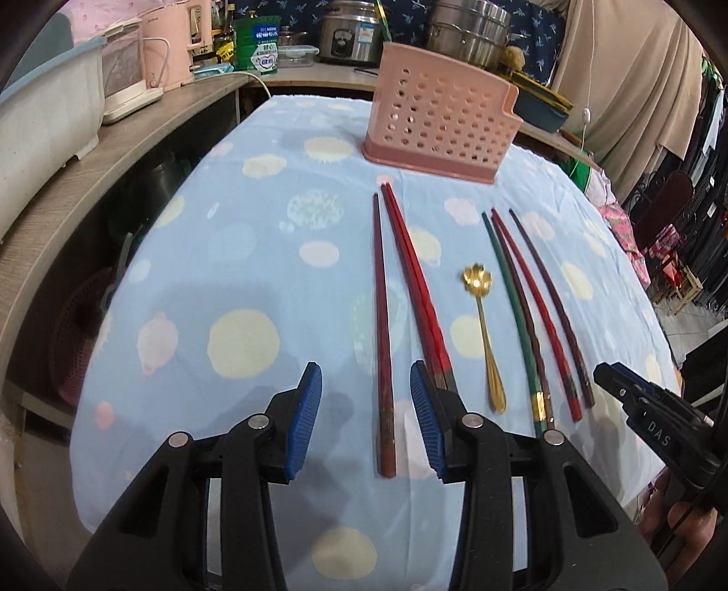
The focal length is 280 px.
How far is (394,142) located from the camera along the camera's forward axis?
28.4 centimetres

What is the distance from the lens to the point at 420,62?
0.203 metres

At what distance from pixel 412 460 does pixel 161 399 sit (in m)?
0.151

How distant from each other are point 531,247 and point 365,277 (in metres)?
0.193

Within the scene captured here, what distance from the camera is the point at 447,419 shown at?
0.080 m

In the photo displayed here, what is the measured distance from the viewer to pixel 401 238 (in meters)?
0.228

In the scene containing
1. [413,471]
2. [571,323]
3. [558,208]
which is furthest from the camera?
[558,208]

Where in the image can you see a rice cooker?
(352,30)

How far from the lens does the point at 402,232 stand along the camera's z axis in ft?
0.764

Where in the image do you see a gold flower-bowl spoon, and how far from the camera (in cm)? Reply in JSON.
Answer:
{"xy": [484, 328], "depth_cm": 19.5}

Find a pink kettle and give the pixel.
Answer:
(168,46)

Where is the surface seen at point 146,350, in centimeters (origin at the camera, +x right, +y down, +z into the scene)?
(-14.4, 3.7, 14.1)

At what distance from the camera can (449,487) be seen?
4.98 inches

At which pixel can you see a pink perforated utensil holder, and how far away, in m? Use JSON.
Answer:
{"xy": [439, 116], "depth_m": 0.253}

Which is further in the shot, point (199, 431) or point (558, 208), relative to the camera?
point (558, 208)

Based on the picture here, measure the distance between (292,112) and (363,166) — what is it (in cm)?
20.9

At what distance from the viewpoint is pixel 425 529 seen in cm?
11.0

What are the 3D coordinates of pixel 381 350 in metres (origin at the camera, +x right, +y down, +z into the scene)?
(0.010, 0.034, 0.172)

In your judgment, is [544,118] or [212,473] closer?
[212,473]

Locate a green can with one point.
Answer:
(259, 46)

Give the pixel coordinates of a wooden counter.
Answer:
(136,132)

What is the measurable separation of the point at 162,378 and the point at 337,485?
0.121 metres

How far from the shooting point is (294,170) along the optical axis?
0.883 ft
